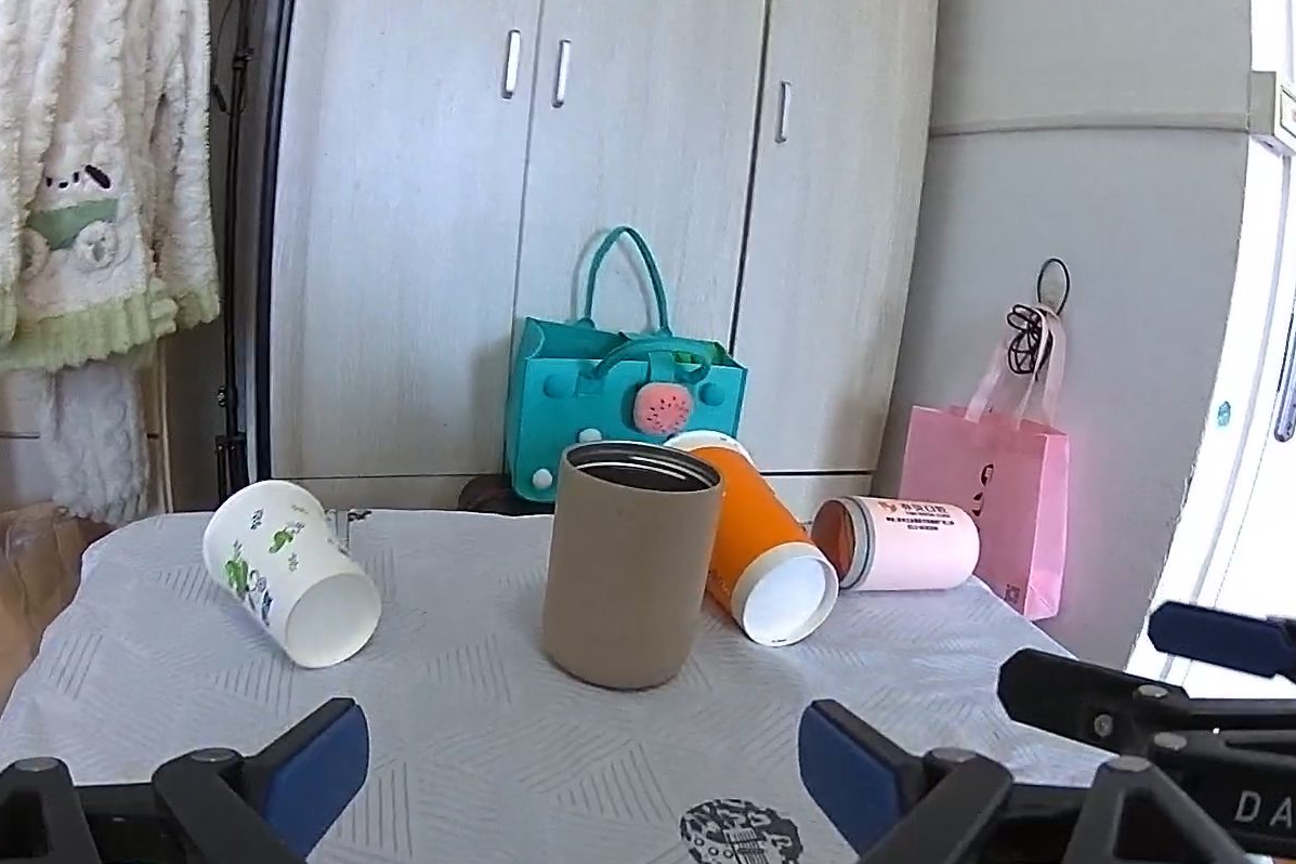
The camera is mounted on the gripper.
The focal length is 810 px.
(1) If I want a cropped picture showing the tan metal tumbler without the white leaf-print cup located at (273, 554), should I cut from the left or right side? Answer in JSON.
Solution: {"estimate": "left"}
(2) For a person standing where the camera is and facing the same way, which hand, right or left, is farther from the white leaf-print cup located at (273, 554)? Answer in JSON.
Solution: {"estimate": "right"}
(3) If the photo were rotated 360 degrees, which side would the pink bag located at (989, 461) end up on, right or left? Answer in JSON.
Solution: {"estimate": "right"}
